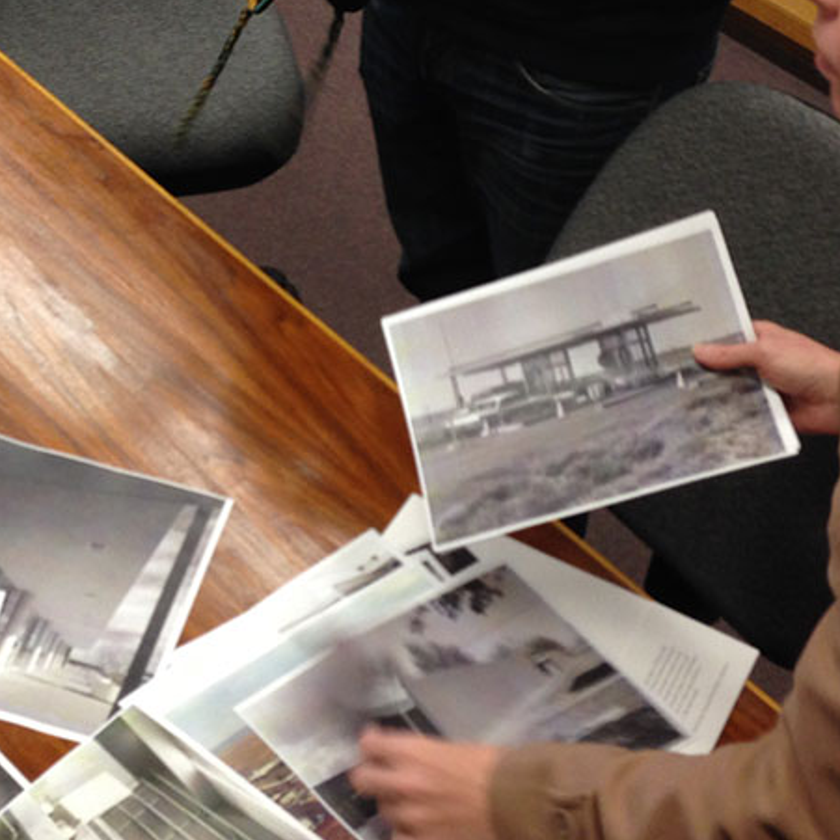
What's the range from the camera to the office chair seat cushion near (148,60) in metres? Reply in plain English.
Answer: The office chair seat cushion near (148,60) lies at roughly 2.89 m from the camera.
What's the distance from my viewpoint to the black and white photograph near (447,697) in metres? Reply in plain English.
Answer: The depth of the black and white photograph near (447,697) is 1.90 m.
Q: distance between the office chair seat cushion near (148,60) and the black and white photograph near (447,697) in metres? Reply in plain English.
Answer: The office chair seat cushion near (148,60) and the black and white photograph near (447,697) are 1.14 m apart.
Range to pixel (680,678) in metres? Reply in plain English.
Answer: The distance from the camera to pixel (680,678) is 1.92 m.
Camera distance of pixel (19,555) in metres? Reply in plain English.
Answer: The photo places pixel (19,555) at a depth of 1.98 m.
